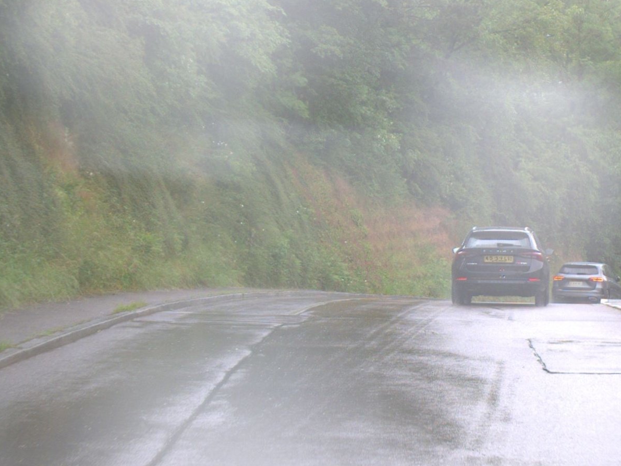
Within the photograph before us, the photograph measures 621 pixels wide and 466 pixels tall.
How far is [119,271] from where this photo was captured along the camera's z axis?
28602mm

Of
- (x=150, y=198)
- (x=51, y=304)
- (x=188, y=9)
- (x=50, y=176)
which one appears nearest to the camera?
(x=51, y=304)

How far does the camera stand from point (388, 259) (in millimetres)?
60352

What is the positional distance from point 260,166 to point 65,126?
50.8 ft

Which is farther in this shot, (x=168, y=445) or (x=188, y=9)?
(x=188, y=9)

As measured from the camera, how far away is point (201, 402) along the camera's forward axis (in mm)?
13718

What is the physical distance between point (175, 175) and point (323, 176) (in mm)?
20546

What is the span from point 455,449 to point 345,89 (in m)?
46.7

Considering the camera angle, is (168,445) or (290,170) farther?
(290,170)

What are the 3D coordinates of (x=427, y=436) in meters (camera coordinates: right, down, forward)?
(0.75, 1.30, 11.52)

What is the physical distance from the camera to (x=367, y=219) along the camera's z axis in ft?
198

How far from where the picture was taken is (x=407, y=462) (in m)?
10.3

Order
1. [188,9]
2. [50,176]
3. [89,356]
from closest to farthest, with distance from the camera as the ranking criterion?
1. [89,356]
2. [50,176]
3. [188,9]

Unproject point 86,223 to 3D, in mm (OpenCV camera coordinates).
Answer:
(-3581, -148, 28583)

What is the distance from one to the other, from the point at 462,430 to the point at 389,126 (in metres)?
51.7

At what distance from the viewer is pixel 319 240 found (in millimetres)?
51463

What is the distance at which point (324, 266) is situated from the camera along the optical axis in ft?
166

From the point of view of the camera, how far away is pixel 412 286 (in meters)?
60.8

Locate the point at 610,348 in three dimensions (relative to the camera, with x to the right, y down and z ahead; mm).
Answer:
(3251, 1239, 19313)

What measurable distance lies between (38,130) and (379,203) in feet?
115

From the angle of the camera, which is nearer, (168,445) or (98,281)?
(168,445)

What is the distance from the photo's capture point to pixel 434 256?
216 ft

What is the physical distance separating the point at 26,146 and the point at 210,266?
12240mm
